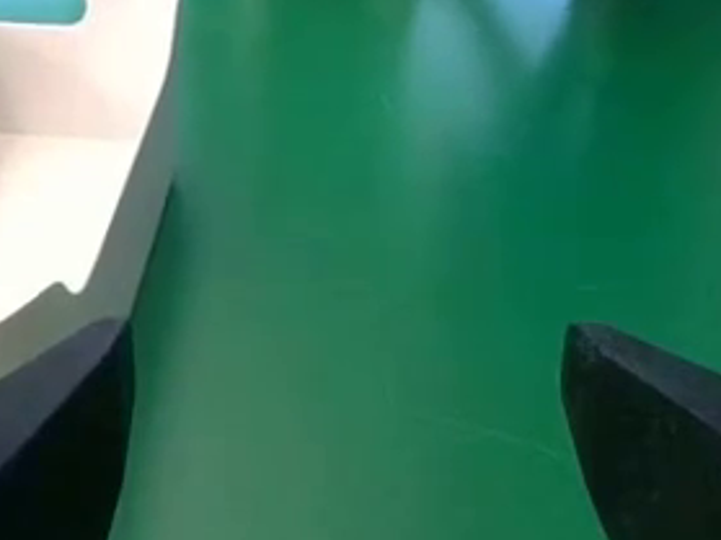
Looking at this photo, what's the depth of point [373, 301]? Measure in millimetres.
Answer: 276 millimeters
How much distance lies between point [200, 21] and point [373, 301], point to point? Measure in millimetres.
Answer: 217 millimeters
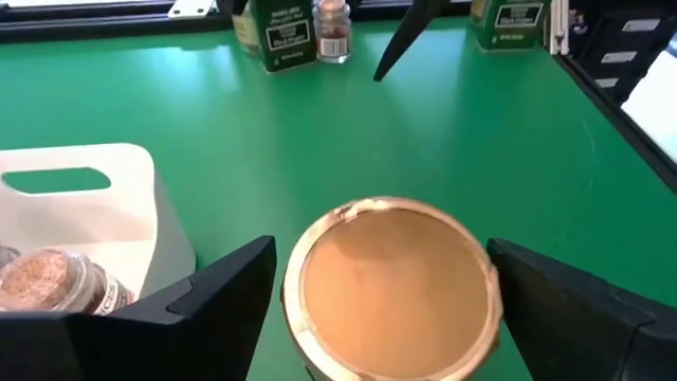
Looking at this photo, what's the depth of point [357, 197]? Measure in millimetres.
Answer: 253 millimeters
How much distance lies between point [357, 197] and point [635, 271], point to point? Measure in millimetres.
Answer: 180 millimeters
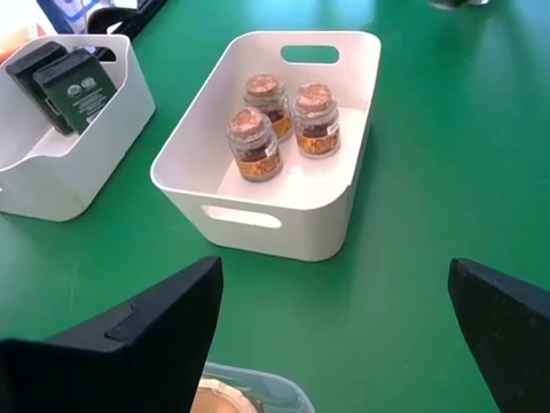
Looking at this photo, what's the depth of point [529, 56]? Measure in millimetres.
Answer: 386 millimeters
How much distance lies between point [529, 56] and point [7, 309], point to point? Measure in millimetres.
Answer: 564 millimeters
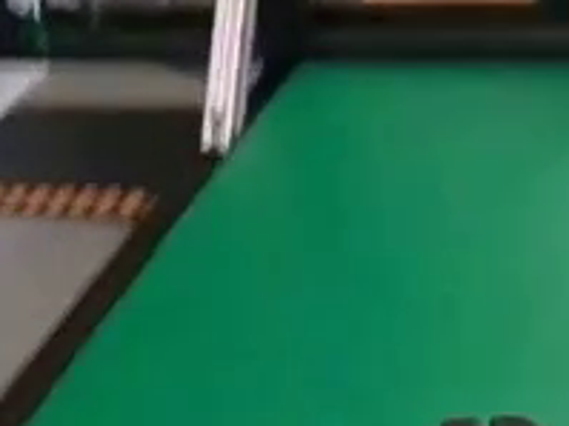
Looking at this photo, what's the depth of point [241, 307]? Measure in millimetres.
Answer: 439 millimeters
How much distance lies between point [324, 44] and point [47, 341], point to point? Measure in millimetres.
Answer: 322 millimeters
